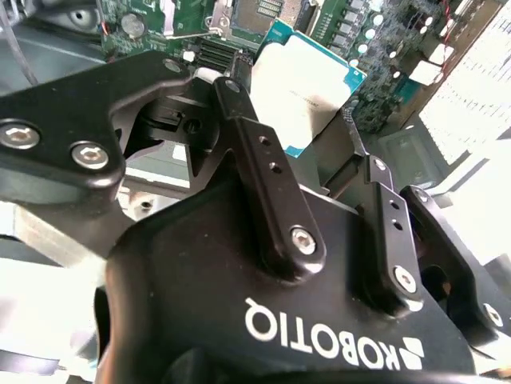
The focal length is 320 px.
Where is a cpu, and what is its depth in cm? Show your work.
Pixel: (307, 84)
Edge pixels: (253, 66), (332, 117)
Span in pixels = sqrt((332 - 253)**2 + (117 - 66)**2) = 94 px
Actual span ~ 4.1 cm
Distance = focal length * actual span / span in pixels = 320 * 4.1 / 94 = 14.0 cm
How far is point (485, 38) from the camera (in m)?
0.246
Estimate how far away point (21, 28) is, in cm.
29.9
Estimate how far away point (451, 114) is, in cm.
26.3
